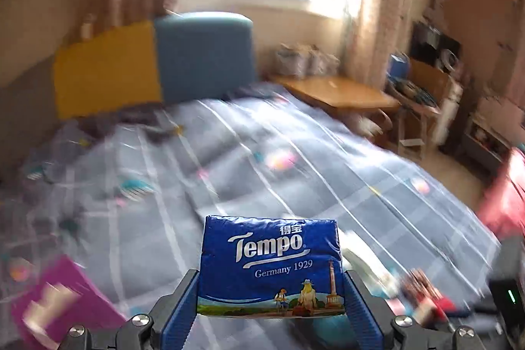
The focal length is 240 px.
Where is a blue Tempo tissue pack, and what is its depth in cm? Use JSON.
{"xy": [260, 267], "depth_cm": 10.4}
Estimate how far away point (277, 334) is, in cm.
27.0
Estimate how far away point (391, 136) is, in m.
1.638
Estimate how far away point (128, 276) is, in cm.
29.7
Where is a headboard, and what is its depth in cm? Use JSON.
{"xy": [174, 58], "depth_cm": 64.3}
